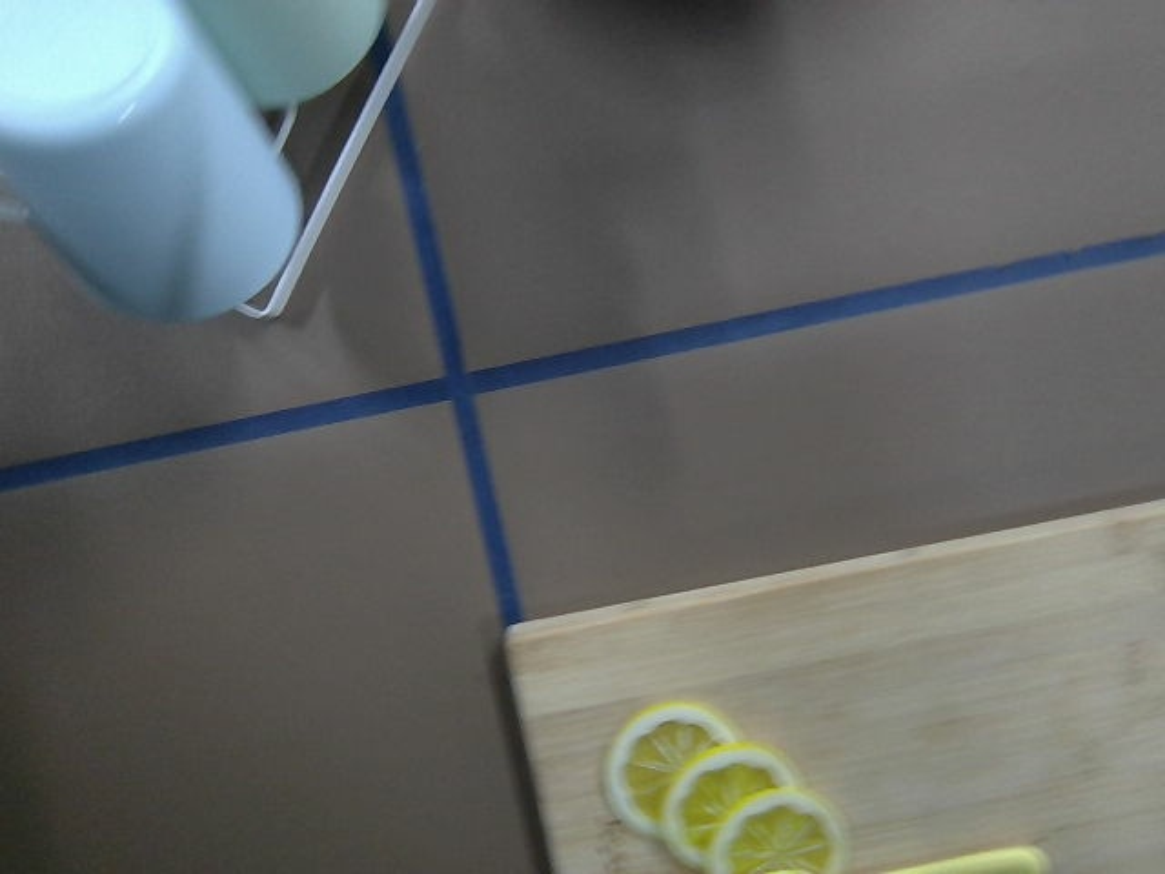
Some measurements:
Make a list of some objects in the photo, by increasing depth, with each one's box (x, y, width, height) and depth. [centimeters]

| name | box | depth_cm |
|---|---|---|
| light blue cup | [0, 0, 302, 320] | 20.3 |
| light green cup | [184, 0, 204, 109] | 25.6 |
| lemon slice | [663, 743, 136, 124] | 35.1 |
| lemon slice | [708, 788, 140, 86] | 35.3 |
| lemon slice | [604, 703, 133, 133] | 35.5 |
| wooden cutting board | [508, 503, 657, 371] | 35.9 |

